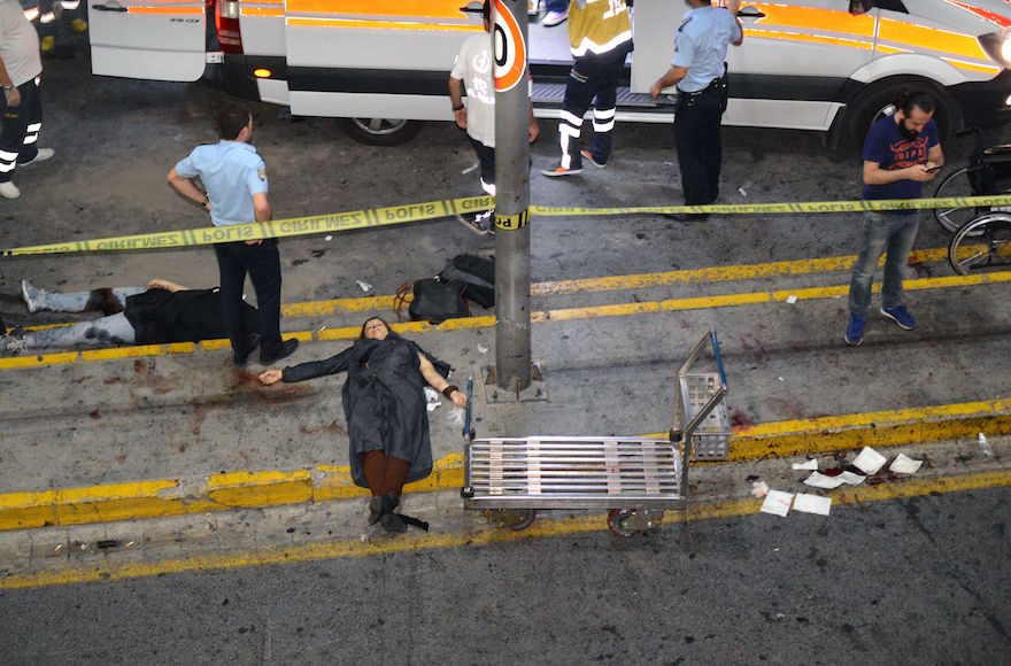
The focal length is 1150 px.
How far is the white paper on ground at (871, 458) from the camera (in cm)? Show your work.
Edges: (859, 452), (880, 469)
Actual span ~ 15.6 cm
Apparent span = sqrt((880 - 859)**2 + (469 - 452)**2) = 27 px
Distance from the camera = focal length * actual span / apparent span = 1150 * 15.6 / 27 = 664.4 cm
